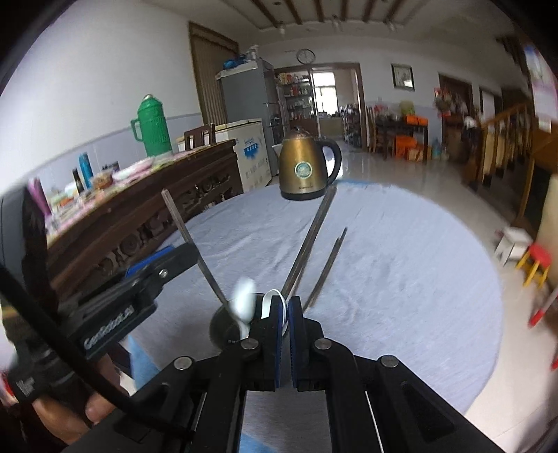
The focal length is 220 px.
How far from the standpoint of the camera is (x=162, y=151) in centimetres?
78.7

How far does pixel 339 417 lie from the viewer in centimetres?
4.6

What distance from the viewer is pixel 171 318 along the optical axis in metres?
0.33

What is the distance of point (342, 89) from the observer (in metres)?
3.64

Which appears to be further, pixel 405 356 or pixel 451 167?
pixel 451 167

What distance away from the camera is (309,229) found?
514 millimetres

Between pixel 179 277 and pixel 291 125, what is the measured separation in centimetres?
455.0

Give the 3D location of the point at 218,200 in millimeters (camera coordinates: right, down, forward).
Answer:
(-287, -204, 921)

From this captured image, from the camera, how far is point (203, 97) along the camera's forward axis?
208.9cm

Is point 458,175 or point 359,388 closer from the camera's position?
point 359,388

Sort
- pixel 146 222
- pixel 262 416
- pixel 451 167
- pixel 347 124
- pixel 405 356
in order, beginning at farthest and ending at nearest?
pixel 347 124, pixel 451 167, pixel 146 222, pixel 405 356, pixel 262 416

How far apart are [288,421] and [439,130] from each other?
5302 millimetres

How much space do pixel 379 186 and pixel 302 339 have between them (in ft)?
2.42

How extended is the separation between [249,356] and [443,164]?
4640 mm

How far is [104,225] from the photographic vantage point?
0.38 metres

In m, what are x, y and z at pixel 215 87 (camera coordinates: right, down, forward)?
(-0.927, -2.189, 2.266)

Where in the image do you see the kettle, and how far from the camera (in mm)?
(306, 164), 614 mm

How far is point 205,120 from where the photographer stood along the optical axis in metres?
2.23
